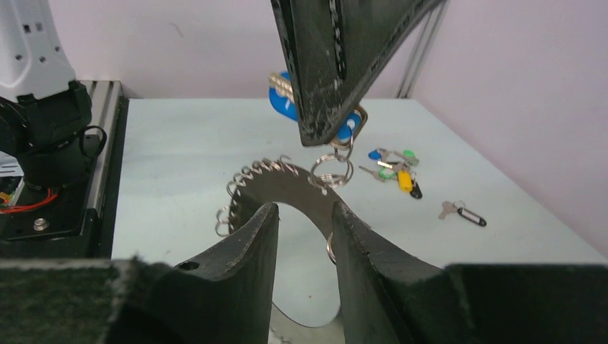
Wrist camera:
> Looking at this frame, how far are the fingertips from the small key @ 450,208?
0.444m away.
